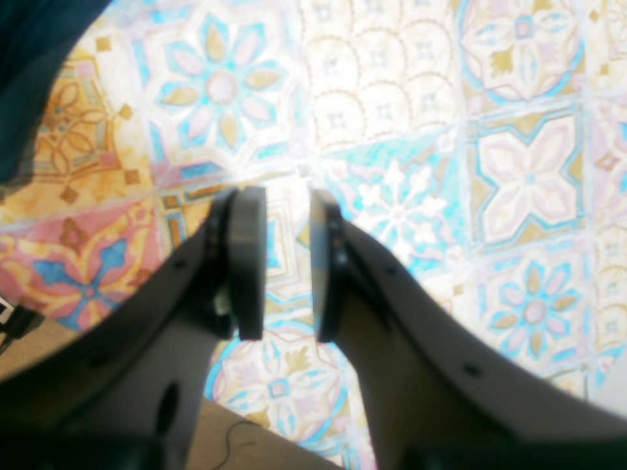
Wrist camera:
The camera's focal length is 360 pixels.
Measured from the camera, the spot at pixel (55, 160) is 172 millimetres away.
Measured from the camera, the spot at pixel (518, 357) is 259 millimetres away.
Measured from the camera, the spot at pixel (109, 87) is 175 millimetres away.
Measured from the camera, the spot at pixel (370, 352) is 82 millimetres away.
Measured from the camera, the spot at pixel (607, 235) is 265 millimetres away.
Measured from the camera, the spot at pixel (505, 78) is 229 millimetres away.
